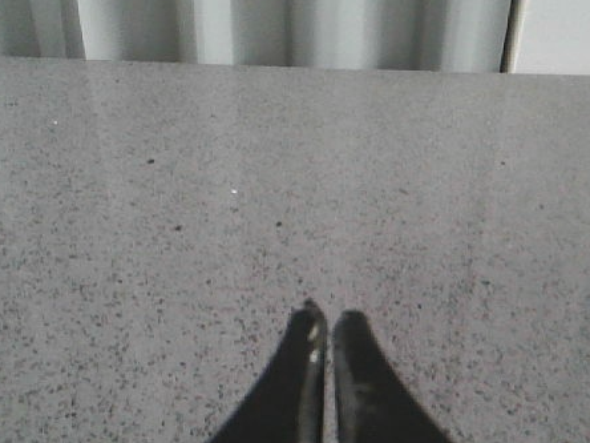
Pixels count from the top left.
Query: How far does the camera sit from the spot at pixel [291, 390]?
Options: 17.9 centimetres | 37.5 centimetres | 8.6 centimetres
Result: 8.6 centimetres
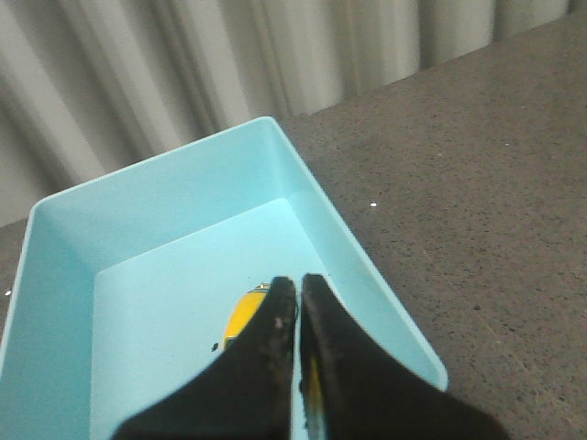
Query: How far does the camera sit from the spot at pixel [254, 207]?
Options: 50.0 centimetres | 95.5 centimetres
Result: 50.0 centimetres
